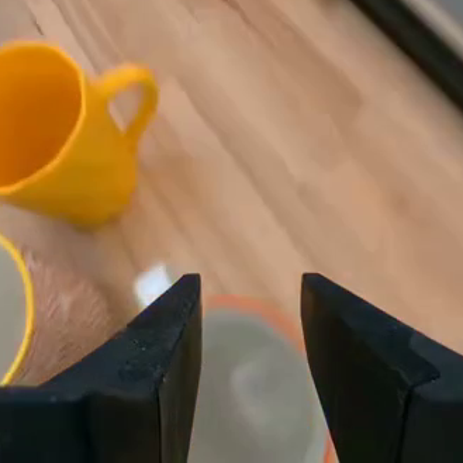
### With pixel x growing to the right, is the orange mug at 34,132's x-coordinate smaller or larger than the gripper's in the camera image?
smaller

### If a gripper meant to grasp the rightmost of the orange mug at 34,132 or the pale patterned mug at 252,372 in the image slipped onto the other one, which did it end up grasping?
the orange mug

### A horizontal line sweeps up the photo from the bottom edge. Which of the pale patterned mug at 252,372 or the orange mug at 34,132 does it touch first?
the pale patterned mug

